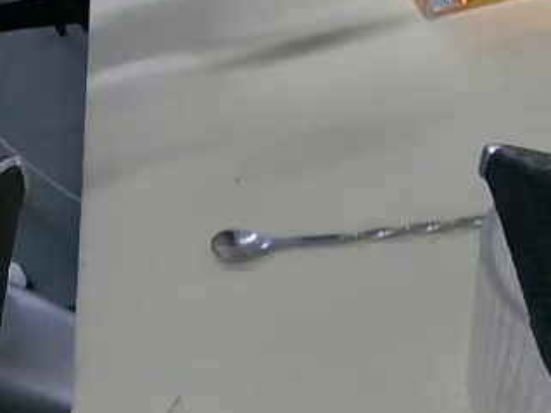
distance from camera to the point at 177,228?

Approx. 34.0 centimeters.

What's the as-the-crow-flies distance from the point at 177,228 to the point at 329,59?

Approx. 14.5 centimeters.

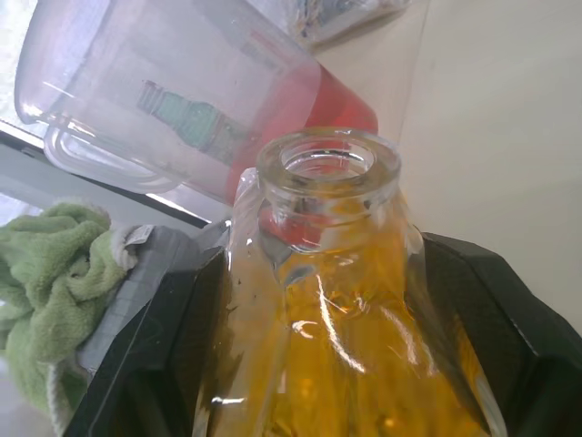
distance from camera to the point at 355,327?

Approx. 7.6 centimeters.

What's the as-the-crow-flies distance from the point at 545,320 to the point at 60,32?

Approx. 28.1 centimeters.

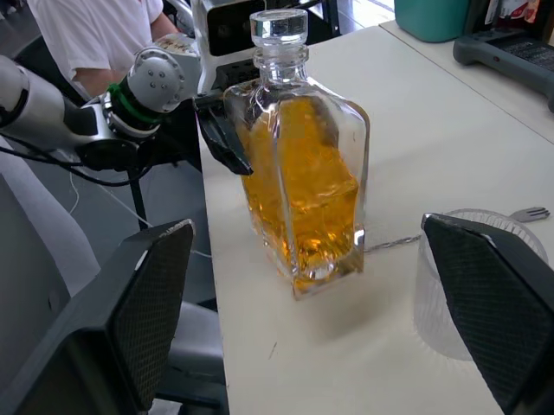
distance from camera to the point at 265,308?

Approx. 30.5 centimeters.

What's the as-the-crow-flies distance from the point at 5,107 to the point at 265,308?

Approx. 29.3 centimeters.

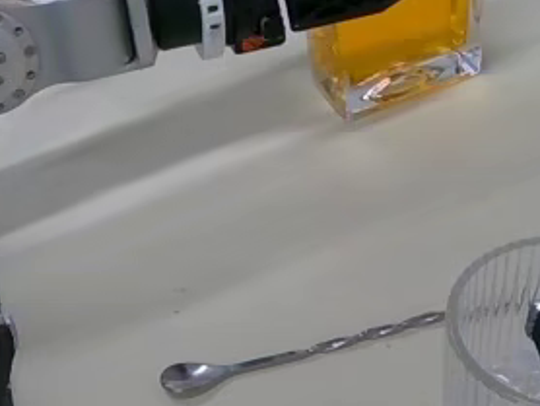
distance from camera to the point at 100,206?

Approx. 43.3 centimeters.

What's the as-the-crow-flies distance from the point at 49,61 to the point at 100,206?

Approx. 9.0 centimeters.

